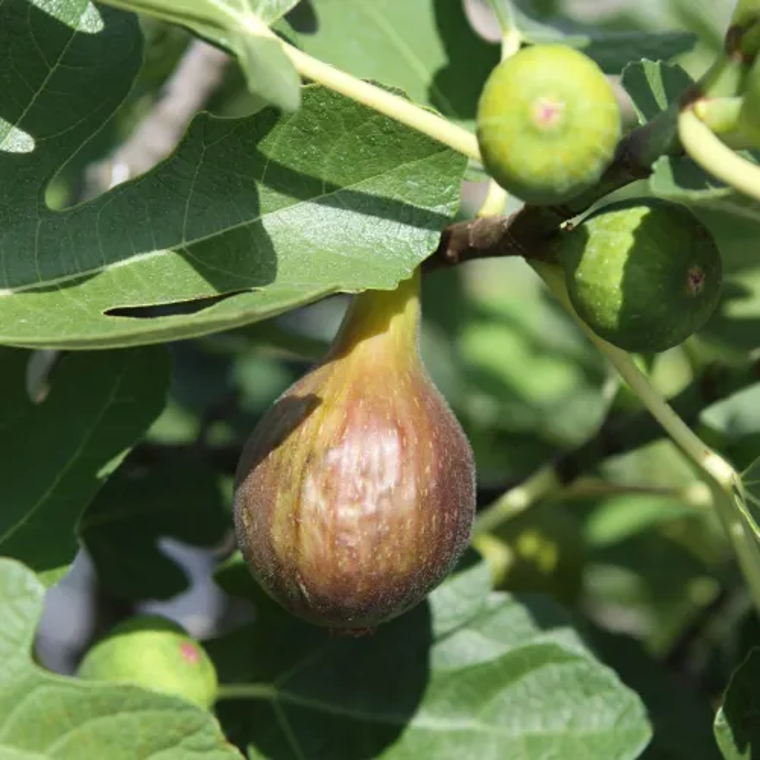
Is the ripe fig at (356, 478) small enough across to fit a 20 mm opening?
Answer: no
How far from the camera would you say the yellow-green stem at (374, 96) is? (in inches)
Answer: 14.6 in
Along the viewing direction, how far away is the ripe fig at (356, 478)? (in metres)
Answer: 0.382 m
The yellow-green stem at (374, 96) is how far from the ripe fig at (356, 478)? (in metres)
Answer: 0.075 m
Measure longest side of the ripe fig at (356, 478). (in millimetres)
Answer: 71 mm
